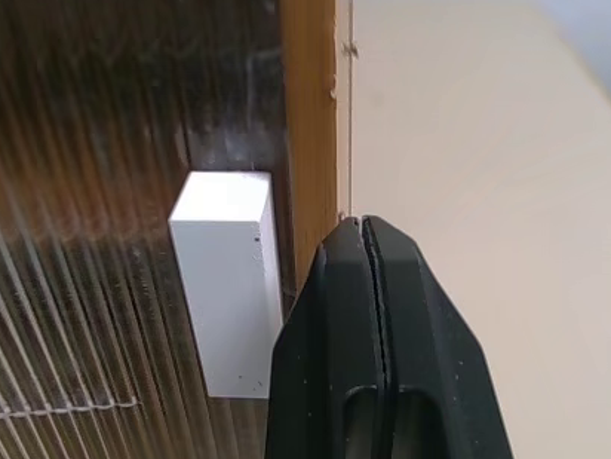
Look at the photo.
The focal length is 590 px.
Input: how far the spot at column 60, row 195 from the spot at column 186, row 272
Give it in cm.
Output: 3.4 centimetres.
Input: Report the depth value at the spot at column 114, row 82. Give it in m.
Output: 0.105 metres.
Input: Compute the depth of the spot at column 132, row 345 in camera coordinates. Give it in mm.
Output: 148 millimetres.
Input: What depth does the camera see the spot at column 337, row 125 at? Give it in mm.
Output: 106 millimetres.
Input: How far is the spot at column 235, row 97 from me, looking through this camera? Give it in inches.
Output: 4.1 inches.
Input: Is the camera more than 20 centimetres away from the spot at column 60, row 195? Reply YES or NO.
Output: NO.
